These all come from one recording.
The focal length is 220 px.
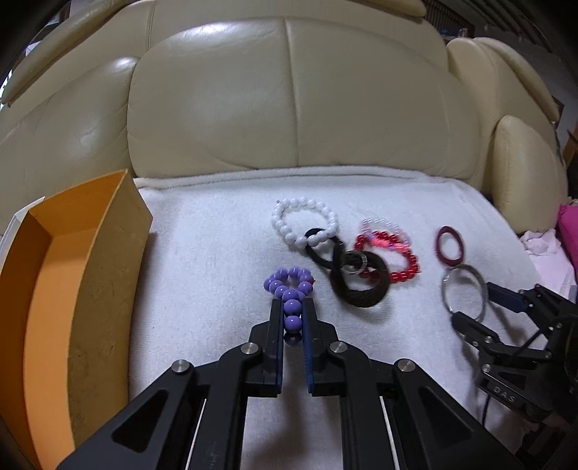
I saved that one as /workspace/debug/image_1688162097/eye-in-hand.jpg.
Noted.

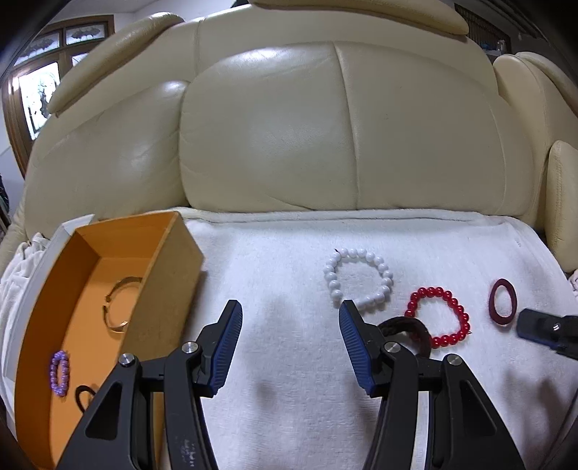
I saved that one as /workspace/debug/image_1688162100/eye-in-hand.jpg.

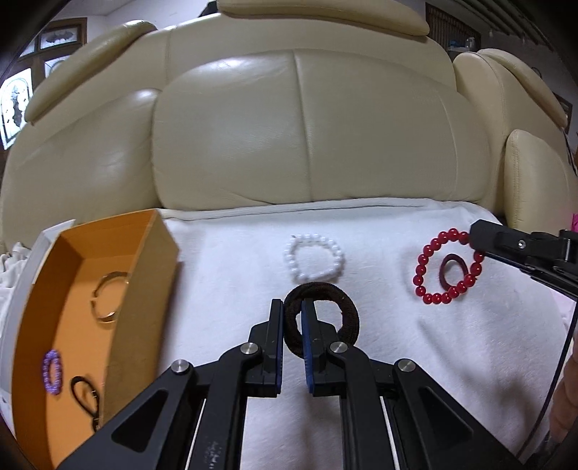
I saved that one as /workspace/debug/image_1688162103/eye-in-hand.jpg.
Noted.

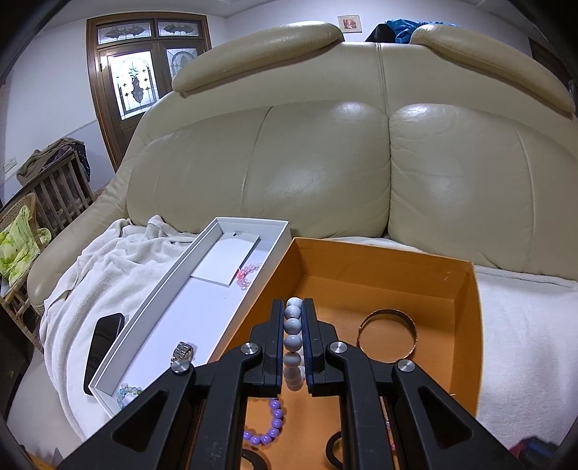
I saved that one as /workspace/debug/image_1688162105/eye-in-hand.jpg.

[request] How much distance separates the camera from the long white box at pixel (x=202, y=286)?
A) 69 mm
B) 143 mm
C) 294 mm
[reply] C
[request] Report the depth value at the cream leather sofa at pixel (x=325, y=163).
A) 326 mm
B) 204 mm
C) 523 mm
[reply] A
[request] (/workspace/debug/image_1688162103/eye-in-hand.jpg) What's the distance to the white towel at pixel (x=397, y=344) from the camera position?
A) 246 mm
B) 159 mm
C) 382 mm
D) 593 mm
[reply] B
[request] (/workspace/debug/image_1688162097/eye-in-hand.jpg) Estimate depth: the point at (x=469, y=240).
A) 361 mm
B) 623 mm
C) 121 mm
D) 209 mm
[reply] D
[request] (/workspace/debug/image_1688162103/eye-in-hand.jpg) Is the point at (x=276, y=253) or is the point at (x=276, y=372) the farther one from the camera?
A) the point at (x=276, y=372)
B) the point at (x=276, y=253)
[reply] B
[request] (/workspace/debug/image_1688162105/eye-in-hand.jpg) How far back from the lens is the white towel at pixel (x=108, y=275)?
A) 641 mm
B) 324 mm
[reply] B
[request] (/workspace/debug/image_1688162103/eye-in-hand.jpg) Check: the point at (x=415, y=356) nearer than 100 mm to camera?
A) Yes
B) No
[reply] B
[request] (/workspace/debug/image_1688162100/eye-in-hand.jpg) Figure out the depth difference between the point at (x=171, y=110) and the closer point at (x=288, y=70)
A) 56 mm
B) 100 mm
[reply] A
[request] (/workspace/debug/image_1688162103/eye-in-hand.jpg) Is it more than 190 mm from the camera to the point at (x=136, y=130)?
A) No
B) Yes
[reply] B
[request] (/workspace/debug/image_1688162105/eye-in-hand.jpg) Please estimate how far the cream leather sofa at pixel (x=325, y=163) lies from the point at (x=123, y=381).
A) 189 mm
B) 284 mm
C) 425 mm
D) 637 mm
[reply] C
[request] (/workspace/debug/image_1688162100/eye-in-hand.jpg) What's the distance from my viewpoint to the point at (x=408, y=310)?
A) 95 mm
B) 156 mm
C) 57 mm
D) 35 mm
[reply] B
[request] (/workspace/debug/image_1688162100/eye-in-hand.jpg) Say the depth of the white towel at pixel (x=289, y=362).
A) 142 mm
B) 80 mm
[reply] A
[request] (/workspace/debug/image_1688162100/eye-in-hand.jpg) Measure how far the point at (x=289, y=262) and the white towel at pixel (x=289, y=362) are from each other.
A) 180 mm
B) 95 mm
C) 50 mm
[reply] B
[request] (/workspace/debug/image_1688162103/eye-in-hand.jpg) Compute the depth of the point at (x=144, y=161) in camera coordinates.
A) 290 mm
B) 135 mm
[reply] A
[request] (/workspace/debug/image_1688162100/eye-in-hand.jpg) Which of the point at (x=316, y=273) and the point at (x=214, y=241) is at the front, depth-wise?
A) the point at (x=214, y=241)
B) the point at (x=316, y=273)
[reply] B
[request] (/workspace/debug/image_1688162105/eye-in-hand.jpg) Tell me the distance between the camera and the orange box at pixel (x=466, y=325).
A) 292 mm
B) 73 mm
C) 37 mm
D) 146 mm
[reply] D
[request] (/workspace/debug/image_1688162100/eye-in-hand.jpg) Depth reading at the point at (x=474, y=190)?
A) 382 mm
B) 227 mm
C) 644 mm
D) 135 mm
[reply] B
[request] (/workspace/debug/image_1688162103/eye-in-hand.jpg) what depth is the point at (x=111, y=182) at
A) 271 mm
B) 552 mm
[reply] A
